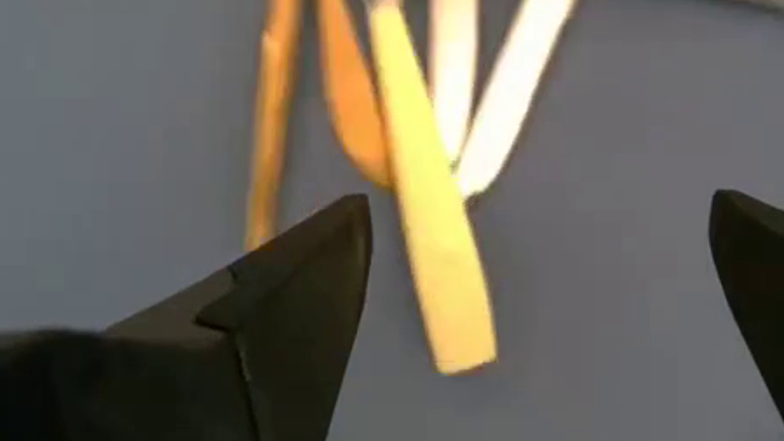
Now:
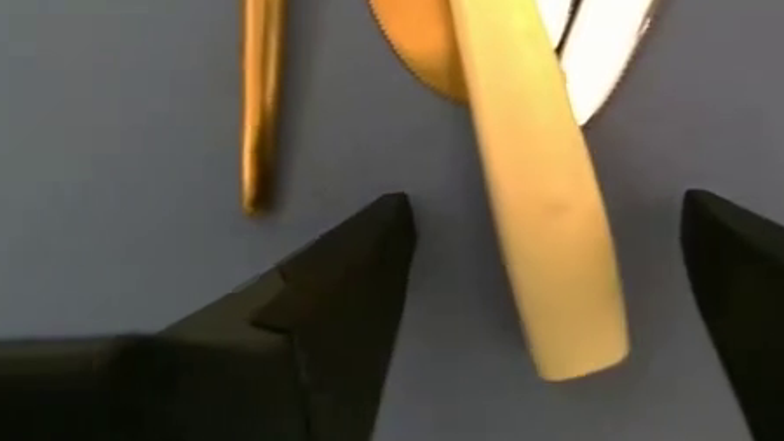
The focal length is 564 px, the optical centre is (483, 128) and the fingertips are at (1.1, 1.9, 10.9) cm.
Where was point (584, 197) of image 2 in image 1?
[466, 254]
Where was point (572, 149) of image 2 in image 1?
[459, 222]
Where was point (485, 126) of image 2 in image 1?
[407, 205]
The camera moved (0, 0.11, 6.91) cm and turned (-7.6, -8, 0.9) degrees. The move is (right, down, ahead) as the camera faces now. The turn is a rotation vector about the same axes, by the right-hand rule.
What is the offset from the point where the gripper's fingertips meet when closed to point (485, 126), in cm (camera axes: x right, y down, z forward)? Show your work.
In image 1: (407, 205)
Lens distortion: small
Corrected for the turn = (407, 205) rotated by (7.6, 8, -0.9) degrees = (487, 130)
Shift in y = 130 - 126 = 4 px, too small to triangulate
Depth ≈ 9.4 cm
Right of the camera = (x - centre x) * depth / focal length = (485 - 483) * 9.4 / 564 = 0.0 cm
Down from the camera = (y - centre y) * depth / focal length = (126 - 128) * 9.4 / 564 = 0.0 cm
Offset = (right, down, depth) - fingertips = (0.0, 0.0, 9.4) - (1.1, 1.9, 10.9) = (-1.1, -1.9, -1.5) cm
Between the fingers? no
